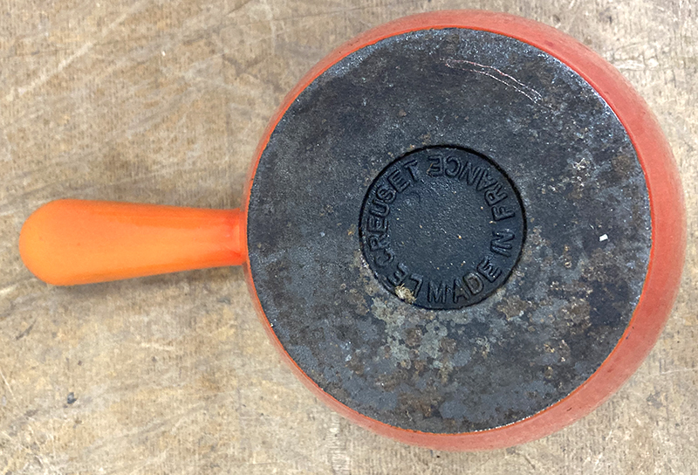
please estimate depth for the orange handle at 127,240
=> Its depth is about 30.4 centimeters.
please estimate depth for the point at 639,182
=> Its depth is about 26.7 centimeters.
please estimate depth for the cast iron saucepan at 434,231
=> Its depth is about 27.5 centimeters.
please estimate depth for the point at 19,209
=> Its depth is about 36.1 centimeters.
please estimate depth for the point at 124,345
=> Its depth is about 35.9 centimeters.
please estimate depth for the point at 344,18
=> Its depth is about 36.1 centimeters.
